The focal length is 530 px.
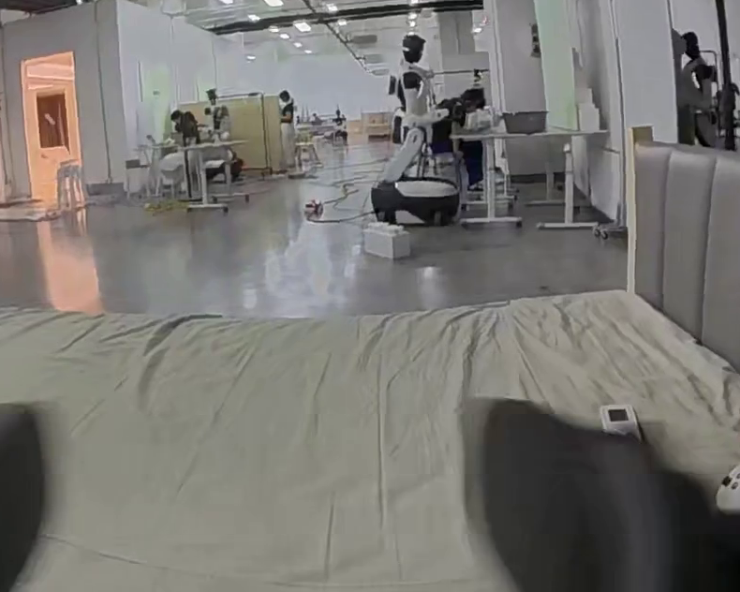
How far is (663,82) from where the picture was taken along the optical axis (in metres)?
2.41

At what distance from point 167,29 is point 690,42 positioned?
704.1cm

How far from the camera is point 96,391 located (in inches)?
34.39

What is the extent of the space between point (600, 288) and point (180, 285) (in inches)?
95.22

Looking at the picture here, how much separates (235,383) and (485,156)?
4.53 m

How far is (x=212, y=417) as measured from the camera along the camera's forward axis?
81.7cm

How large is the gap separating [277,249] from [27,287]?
1823mm

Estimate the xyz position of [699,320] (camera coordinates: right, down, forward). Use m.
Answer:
(0.621, 0.077, 0.903)

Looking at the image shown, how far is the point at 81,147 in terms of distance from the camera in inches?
259.95

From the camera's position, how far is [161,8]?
6.84 m

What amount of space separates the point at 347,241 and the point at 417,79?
1.40 metres

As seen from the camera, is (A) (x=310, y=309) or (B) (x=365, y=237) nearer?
(A) (x=310, y=309)

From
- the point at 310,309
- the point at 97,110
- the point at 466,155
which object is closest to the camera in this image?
the point at 310,309

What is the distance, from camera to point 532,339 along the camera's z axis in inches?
41.18

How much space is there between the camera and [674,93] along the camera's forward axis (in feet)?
7.55

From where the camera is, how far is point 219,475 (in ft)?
2.23

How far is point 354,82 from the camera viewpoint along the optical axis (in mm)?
7183

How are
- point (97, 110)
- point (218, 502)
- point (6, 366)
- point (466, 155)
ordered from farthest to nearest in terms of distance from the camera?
1. point (97, 110)
2. point (466, 155)
3. point (6, 366)
4. point (218, 502)

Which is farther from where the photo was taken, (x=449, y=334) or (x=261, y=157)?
(x=261, y=157)

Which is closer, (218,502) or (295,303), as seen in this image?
(218,502)

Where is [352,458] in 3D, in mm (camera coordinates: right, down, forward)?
(-18, 224, 722)

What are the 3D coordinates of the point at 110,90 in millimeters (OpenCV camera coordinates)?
(-3624, -2813, 6407)

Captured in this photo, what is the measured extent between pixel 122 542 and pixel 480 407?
0.54 meters
